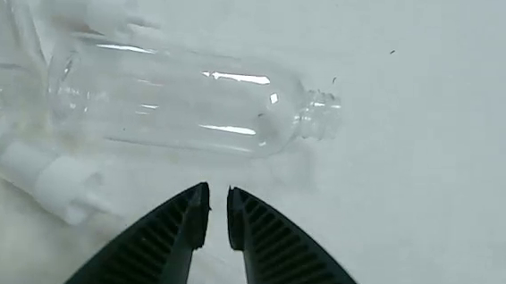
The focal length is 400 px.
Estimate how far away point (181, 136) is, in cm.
19.4
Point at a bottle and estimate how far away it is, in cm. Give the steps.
Location: (178, 97)
Edges: (48, 82), (338, 114)
Apparent size = √((338 − 48)² + (114 − 82)²) = 292 px
Real size ≈ 14.5 cm
Depth = focal length × real size / apparent size = 400 × 14.5 / 292 = 19.9 cm
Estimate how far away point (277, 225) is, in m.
0.12
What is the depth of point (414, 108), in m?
0.21
